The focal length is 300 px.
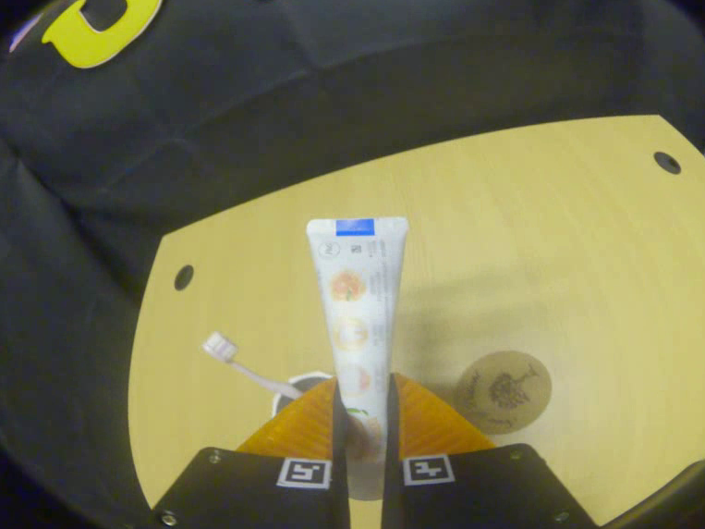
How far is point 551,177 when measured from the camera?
317 mm

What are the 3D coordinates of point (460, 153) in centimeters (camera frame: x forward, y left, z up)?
(39.8, -16.3, 18.9)

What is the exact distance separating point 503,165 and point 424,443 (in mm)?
404

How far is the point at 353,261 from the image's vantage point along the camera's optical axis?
0.105m

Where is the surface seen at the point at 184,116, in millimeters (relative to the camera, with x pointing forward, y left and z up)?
(406, 306, 296)

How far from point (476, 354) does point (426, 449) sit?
19.8cm

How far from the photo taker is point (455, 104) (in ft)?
1.258

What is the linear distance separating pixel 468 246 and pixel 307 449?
0.292 meters

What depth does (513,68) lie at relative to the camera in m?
0.304

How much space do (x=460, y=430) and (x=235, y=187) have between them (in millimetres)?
609

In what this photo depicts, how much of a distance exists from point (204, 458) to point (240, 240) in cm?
44.3

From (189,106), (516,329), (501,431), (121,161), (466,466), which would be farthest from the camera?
(121,161)

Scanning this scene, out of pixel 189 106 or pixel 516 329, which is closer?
pixel 516 329

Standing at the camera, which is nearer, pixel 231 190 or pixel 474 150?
pixel 474 150

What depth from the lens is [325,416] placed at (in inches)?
4.19

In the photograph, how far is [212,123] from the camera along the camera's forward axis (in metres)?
0.427

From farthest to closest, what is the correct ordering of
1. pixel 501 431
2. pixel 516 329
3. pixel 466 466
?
1. pixel 516 329
2. pixel 501 431
3. pixel 466 466

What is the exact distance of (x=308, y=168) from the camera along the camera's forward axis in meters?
0.526

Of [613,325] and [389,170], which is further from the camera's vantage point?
[389,170]

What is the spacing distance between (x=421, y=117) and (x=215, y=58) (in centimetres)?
35.5

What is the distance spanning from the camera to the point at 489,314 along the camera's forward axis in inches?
10.56

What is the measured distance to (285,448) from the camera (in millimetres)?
82

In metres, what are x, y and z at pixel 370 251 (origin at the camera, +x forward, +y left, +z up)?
(0.104, -0.006, 0.005)
